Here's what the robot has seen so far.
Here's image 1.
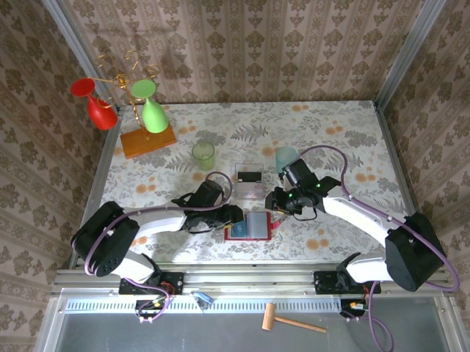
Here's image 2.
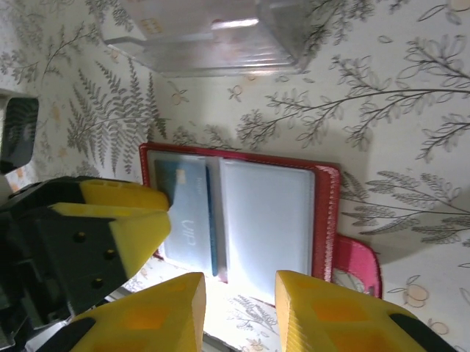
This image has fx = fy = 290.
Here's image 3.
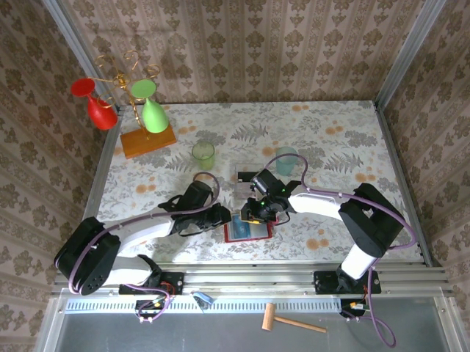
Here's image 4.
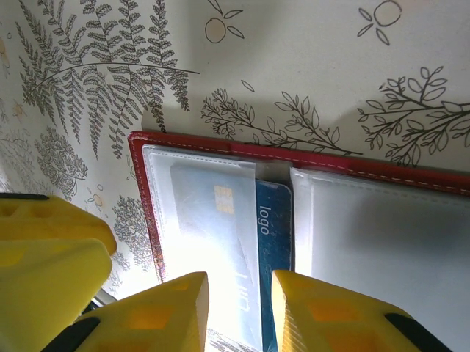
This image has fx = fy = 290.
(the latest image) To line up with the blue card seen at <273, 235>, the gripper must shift right.
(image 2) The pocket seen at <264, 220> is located 9 cm from the end effector's fingertips.
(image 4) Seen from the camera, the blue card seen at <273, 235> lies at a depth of 11 cm.
